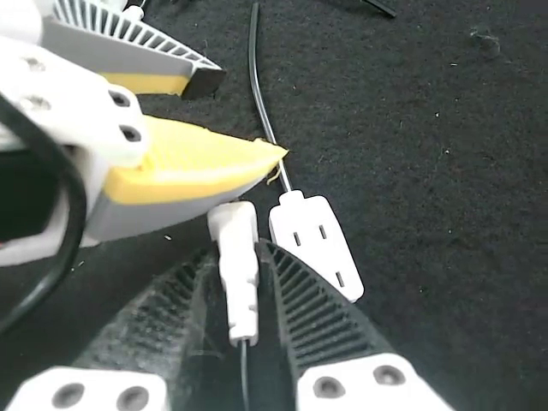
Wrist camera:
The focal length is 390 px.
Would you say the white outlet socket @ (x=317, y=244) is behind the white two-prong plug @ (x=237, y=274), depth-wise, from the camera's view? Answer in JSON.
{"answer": true}

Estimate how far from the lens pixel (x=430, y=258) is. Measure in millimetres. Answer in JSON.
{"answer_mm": 189}

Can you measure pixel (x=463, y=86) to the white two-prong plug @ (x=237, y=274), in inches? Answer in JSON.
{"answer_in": 7.6}

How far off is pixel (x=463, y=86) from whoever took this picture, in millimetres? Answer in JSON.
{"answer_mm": 231}

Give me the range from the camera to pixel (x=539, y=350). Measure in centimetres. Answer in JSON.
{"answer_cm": 17.5}

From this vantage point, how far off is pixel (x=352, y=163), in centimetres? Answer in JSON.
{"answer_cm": 20.7}

